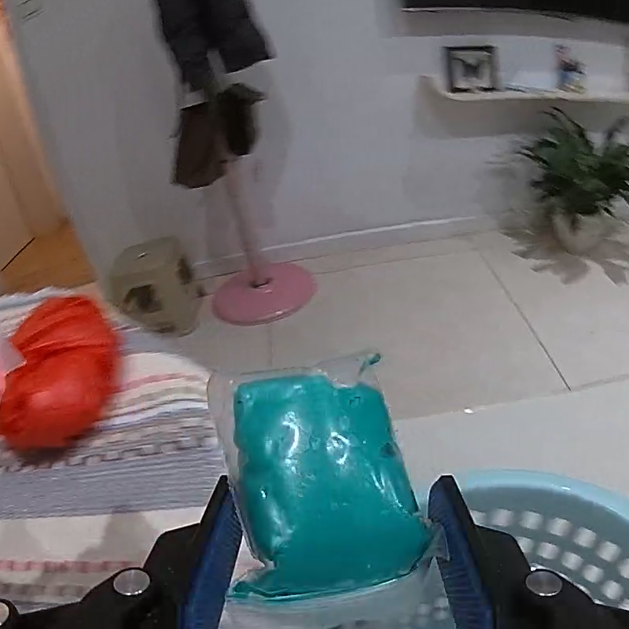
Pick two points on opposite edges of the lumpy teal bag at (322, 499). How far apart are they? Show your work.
Real size ~ 5.1 cm
Edge pixels: (304, 369), (336, 593)
Size in the image = sqrt((336 - 304)**2 + (593 - 369)**2) = 226 px
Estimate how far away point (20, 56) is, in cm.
117.1
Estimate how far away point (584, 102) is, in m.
1.47
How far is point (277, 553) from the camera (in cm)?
9.2
